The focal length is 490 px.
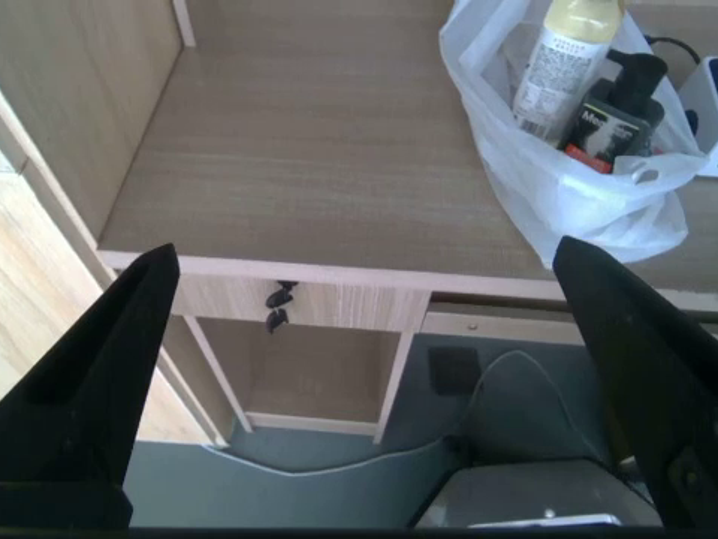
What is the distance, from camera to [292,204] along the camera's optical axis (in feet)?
1.591

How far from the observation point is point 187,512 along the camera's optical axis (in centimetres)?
96.9

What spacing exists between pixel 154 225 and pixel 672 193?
18.89 inches

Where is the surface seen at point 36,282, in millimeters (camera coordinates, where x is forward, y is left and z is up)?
(463, 318, -13)

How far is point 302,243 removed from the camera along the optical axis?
1.504 ft

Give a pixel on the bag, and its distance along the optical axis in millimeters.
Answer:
(588, 195), 383 millimeters

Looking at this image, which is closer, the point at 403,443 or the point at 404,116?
the point at 404,116

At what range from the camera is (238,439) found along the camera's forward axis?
3.456 ft

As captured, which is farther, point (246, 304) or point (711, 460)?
point (246, 304)

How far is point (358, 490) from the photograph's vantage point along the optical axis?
1.011m

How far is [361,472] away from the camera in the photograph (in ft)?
3.380

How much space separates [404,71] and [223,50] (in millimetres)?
233

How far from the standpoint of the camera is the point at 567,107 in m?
0.499

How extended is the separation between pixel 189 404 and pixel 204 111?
46.5 centimetres

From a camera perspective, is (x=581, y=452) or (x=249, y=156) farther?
(x=581, y=452)

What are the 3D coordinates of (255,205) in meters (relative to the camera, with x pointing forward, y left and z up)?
(0.481, 0.102, 0.062)

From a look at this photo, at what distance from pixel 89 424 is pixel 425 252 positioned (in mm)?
397

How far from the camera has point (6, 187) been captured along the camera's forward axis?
35.3 centimetres
